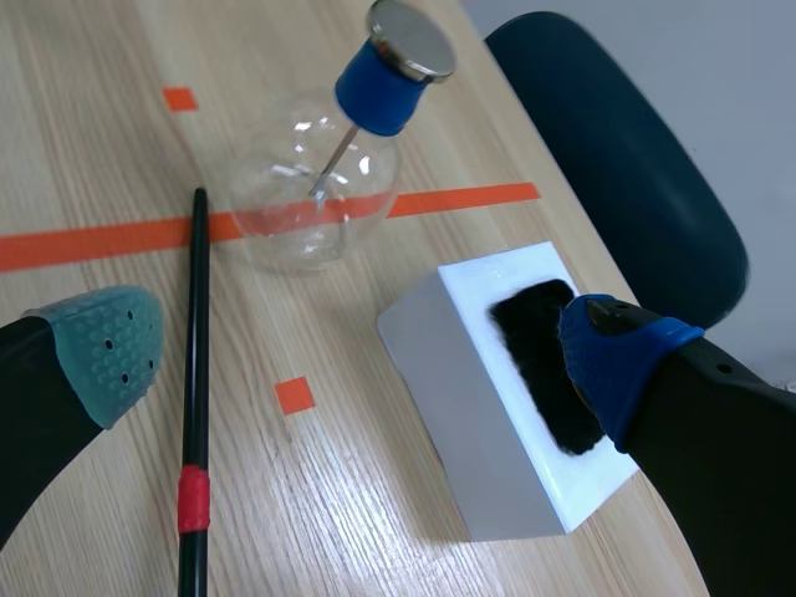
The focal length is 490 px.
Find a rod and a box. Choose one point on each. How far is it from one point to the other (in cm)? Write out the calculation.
Rod: pixel (195, 372), depth ≈ 24.3 cm
Box: pixel (468, 387), depth ≈ 27.5 cm
Gap across the image ≈ 14.1 cm
Depth gap = 27.5 − 24.3 = 3.2 cm
Total distance = √(gap across the image² + depth gap²) = √(14.1² + 3.2²) = 14.5 cm
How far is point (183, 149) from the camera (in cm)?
31.3
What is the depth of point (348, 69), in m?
0.23
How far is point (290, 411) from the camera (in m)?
0.28
